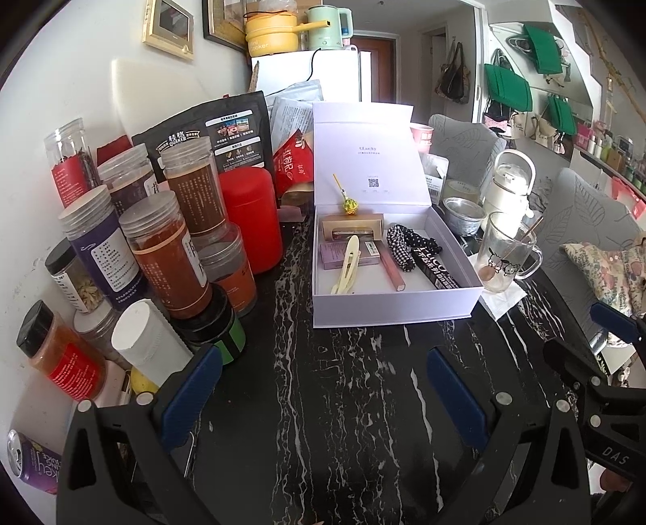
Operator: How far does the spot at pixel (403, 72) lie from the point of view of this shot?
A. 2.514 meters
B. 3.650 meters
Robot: A. 2.514 meters
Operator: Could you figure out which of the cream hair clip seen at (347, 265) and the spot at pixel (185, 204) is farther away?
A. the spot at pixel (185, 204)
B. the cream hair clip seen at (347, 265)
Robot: B. the cream hair clip seen at (347, 265)
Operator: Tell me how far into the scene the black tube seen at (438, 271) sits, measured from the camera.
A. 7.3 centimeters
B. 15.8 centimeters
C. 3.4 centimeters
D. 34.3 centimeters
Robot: D. 34.3 centimeters
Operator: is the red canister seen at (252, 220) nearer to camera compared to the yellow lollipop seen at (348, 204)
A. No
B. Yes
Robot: B. Yes
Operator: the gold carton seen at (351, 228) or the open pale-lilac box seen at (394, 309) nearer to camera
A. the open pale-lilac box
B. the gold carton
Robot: A. the open pale-lilac box
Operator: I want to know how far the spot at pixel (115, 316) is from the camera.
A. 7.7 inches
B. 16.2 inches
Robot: A. 7.7 inches
